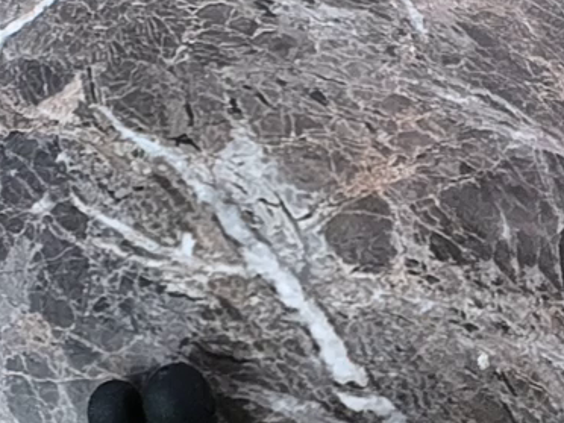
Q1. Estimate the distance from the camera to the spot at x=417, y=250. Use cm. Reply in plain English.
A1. I'd estimate 11.2 centimeters.

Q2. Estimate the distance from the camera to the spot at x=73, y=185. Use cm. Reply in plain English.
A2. I'd estimate 12.1 centimeters.

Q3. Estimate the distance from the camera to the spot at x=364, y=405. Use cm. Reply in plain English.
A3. I'd estimate 10.2 centimeters.

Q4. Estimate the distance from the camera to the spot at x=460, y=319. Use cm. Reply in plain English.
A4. I'd estimate 10.7 centimeters.

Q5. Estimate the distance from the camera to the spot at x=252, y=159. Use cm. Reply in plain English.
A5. I'd estimate 12.0 centimeters.

